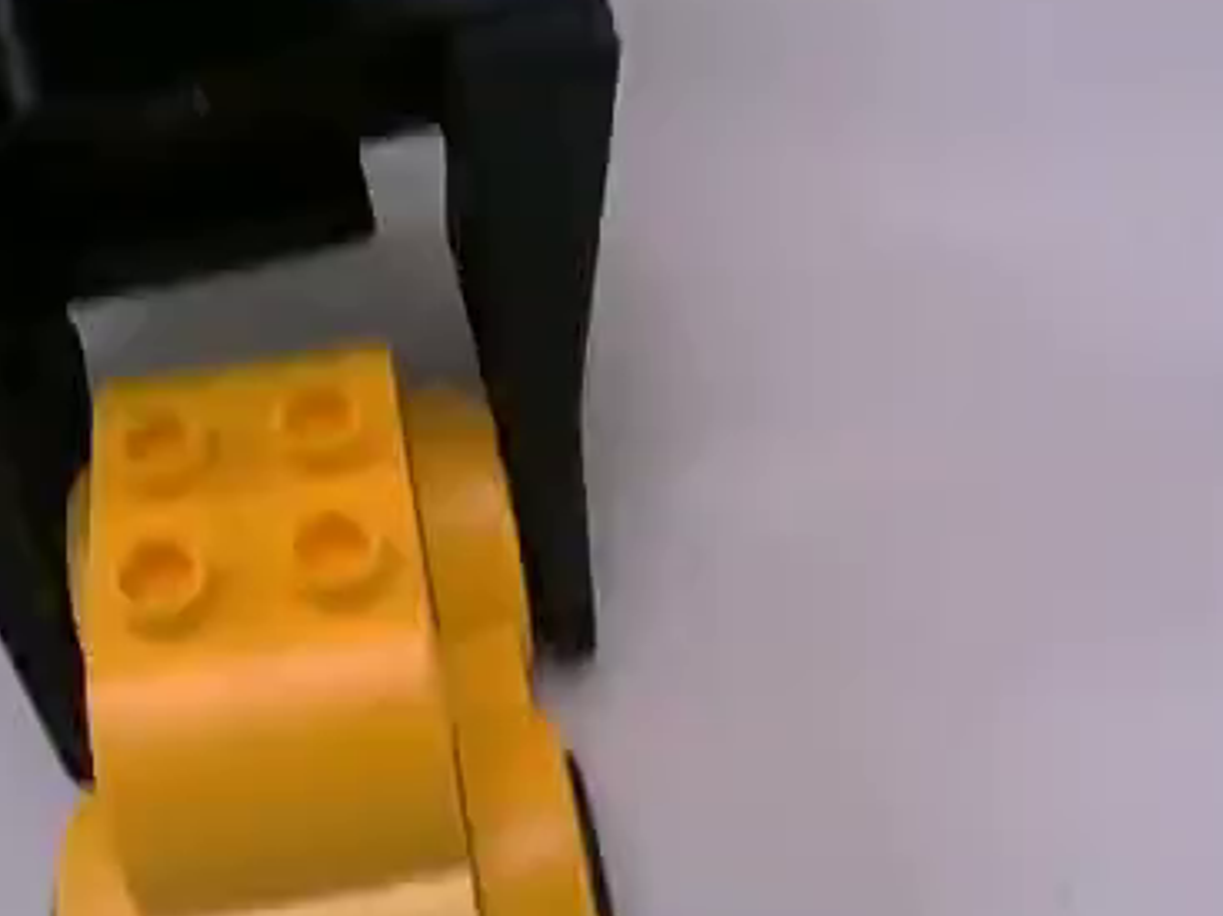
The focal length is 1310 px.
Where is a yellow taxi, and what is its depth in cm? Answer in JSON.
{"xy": [281, 781], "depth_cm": 12.3}
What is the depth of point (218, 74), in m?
0.149
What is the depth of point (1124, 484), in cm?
19.4
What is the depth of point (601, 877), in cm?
15.4
